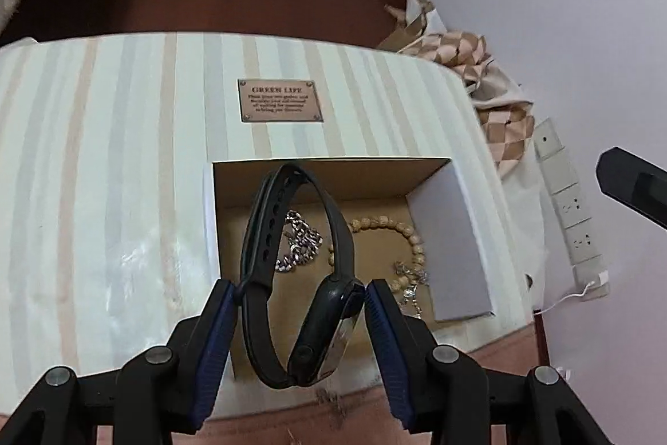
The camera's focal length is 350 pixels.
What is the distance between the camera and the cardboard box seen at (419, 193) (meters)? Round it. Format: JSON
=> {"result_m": 0.29}
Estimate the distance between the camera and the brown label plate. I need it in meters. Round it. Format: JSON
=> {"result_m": 0.31}
